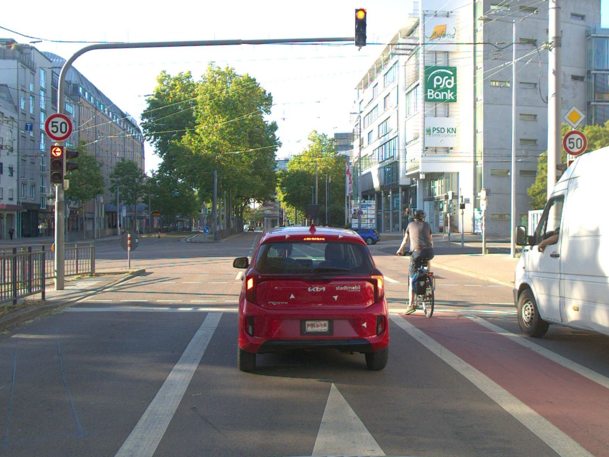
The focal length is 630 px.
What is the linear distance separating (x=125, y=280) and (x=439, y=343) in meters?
10.9

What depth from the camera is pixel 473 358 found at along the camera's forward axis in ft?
24.0

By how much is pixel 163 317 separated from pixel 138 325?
0.79 m

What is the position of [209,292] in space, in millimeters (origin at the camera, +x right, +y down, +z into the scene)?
(-2145, 1383, 14288)

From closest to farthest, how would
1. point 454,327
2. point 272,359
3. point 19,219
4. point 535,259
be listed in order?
point 272,359, point 535,259, point 454,327, point 19,219

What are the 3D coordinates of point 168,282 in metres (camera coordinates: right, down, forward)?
(-3.54, 1.34, 16.50)

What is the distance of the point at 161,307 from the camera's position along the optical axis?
458 inches

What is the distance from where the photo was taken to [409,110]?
251 feet

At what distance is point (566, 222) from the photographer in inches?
310

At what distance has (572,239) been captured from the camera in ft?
25.7

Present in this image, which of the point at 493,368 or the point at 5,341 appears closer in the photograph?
the point at 493,368

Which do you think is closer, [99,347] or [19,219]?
[99,347]

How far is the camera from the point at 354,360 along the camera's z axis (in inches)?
255

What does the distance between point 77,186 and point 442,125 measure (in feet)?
127

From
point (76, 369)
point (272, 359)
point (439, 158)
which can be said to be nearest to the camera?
point (272, 359)

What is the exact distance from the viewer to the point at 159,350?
7782 millimetres

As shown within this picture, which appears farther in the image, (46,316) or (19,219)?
(19,219)

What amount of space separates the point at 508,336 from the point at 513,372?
86.6 inches

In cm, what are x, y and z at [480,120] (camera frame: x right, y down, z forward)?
(1857, -1084, 6543)

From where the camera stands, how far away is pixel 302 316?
6301 millimetres

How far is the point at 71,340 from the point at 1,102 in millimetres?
74924

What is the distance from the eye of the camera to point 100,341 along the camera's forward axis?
8292mm

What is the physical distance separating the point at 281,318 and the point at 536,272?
14.9 ft
